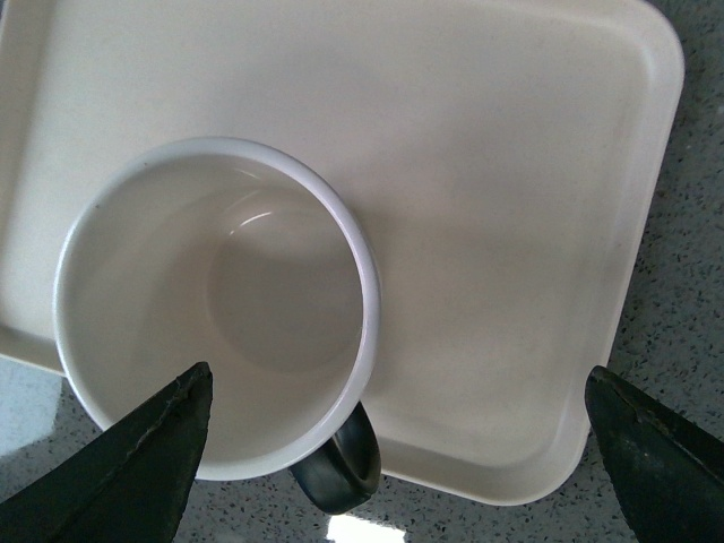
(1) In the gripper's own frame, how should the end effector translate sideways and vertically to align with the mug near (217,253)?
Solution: left: 0.076m / down: 0.027m
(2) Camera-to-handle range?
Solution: 0.134m
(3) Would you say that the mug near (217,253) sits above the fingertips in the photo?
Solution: yes
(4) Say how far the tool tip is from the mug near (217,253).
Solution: 0.138m
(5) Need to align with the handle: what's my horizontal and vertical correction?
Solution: left: 0.015m / down: 0.049m
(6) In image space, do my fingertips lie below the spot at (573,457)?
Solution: no
